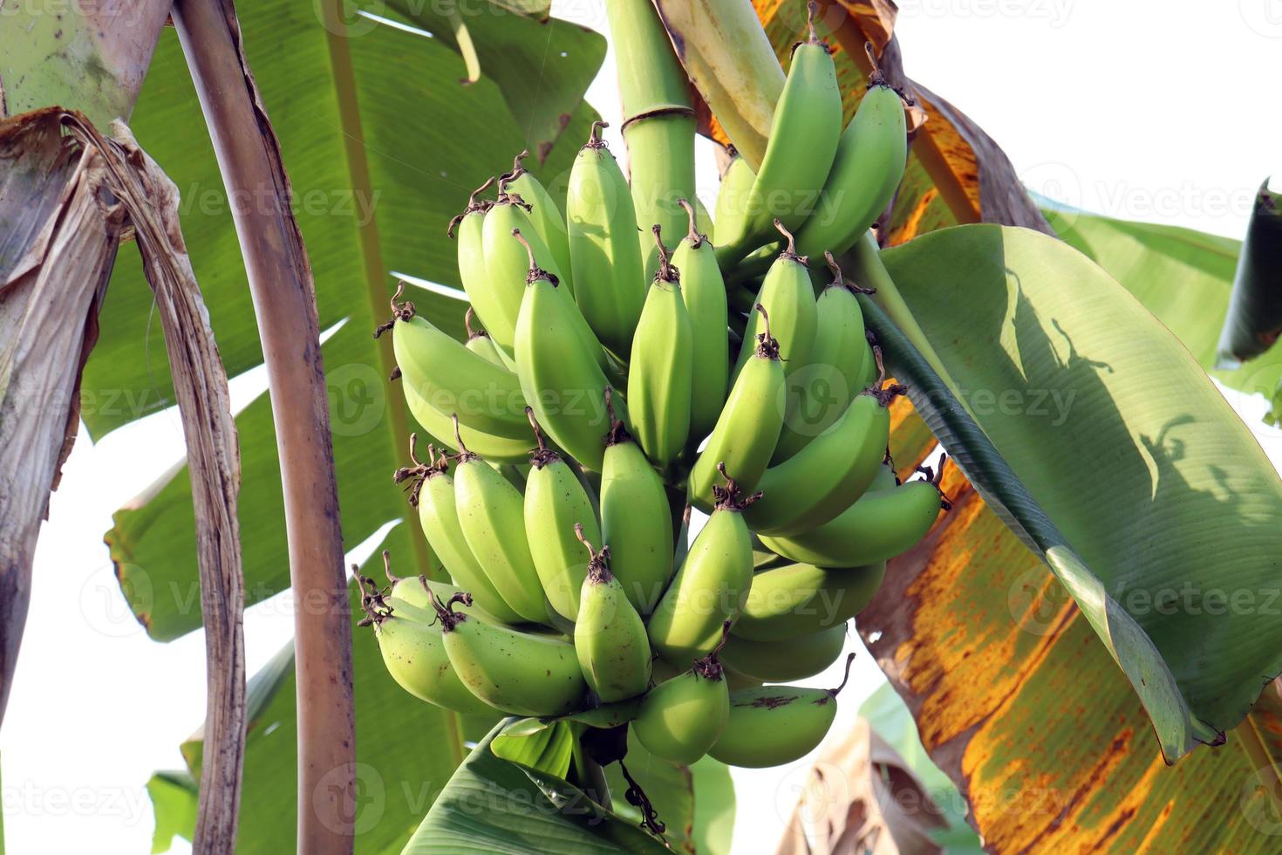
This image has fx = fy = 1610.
> What is the length of the green banana at x=703, y=327 at its widest or tallest, whichever is longer?
In the real world, the longest dimension of the green banana at x=703, y=327 is about 14.0 cm.
